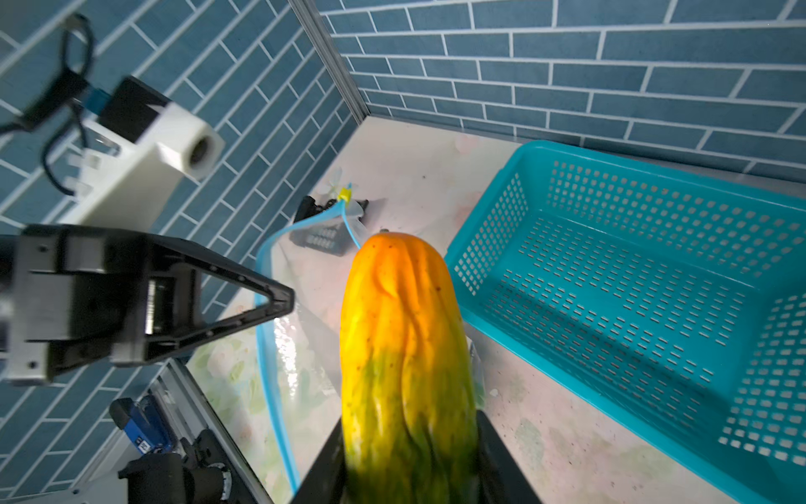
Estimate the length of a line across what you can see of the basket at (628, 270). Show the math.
Physical size ≈ 26.4 cm
Opposite edges: (616, 420), (674, 170)
Apparent size = sqrt((674 - 616)^2 + (420 - 170)^2) = 257 px
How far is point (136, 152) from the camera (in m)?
0.15
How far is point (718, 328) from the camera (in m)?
0.33
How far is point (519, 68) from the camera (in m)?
0.47
